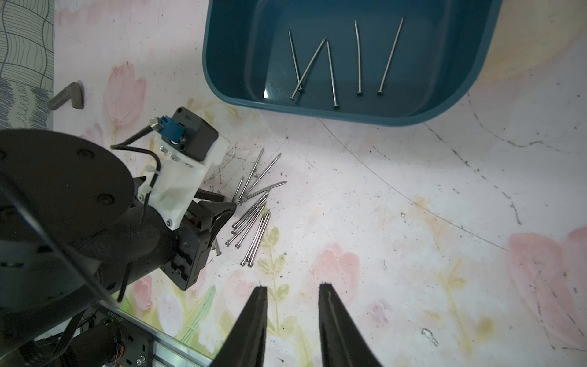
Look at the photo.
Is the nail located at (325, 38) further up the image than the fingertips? Yes.
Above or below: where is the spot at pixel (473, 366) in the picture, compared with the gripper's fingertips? In the picture, the spot at pixel (473, 366) is below the gripper's fingertips.
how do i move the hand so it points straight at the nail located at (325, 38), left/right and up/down 37 millimetres right and 117 millimetres up to line up with the nail located at (325, 38).
